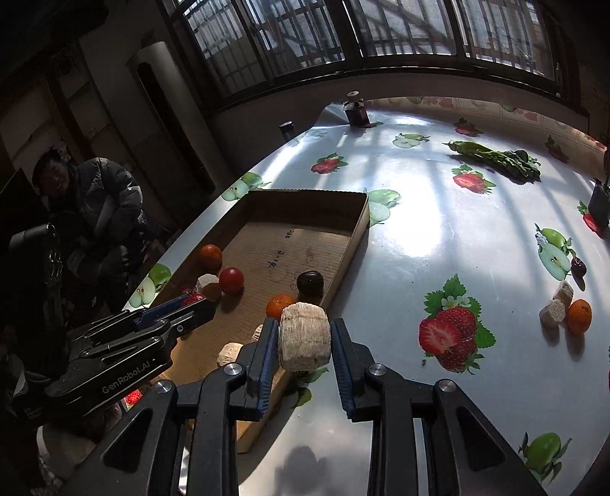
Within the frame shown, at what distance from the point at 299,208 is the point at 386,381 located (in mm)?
286

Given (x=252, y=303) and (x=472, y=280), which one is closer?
(x=472, y=280)

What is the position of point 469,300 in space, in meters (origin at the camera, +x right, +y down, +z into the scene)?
(0.157, 0.034, 0.175)

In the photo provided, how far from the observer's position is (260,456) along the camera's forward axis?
144 millimetres

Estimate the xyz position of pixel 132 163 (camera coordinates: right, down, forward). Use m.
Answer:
(-1.330, -0.785, 1.361)

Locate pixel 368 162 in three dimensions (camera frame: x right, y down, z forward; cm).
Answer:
(12.1, -18.3, 38.5)

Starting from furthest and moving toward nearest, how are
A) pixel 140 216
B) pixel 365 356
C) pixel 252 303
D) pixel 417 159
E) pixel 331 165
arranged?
pixel 140 216, pixel 331 165, pixel 417 159, pixel 252 303, pixel 365 356

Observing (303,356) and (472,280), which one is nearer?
(303,356)

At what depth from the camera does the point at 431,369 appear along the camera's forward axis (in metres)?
0.153

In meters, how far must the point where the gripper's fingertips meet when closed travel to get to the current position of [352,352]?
0.047

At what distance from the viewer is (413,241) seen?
0.241m

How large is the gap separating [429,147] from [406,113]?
0.712 feet

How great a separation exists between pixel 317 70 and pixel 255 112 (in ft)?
1.813

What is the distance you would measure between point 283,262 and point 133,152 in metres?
1.878

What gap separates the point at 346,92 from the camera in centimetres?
102.6

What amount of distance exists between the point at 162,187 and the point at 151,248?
84.1 cm

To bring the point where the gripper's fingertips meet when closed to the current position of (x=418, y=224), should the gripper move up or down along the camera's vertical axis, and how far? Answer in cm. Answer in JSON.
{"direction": "up", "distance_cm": 8.3}

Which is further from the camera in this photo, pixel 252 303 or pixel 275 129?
pixel 275 129

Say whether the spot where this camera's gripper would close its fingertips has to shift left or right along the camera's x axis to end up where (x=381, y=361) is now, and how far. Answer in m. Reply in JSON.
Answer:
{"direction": "right", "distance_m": 0.064}

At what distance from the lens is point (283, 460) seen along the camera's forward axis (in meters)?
0.138

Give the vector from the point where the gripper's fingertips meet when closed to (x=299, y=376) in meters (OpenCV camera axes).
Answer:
(-0.003, 0.061, 0.057)

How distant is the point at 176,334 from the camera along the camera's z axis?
14.1 cm

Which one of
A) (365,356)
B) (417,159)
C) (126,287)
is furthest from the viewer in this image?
(126,287)

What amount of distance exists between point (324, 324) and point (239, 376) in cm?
5.4

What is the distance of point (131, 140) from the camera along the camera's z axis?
1.273m

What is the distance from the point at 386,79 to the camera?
857 millimetres

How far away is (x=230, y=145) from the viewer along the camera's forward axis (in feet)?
5.801
